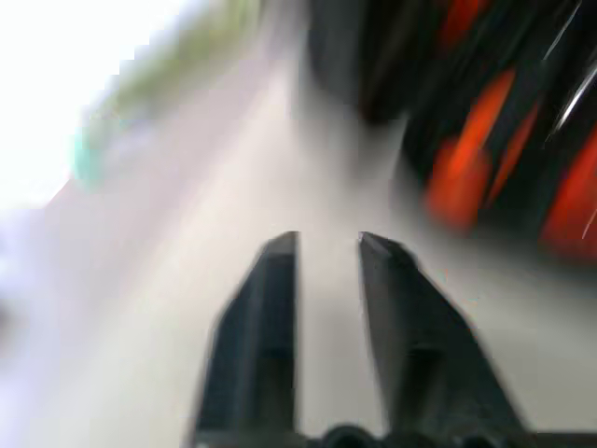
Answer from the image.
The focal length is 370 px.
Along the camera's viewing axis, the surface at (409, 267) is 3 inches out.
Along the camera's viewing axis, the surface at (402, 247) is 3 inches out.
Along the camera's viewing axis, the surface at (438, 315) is 3 inches out.
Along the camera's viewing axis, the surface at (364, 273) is 4 inches out.
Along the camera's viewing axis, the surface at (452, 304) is 3 inches out.
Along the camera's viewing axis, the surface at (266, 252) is 3 inches out.
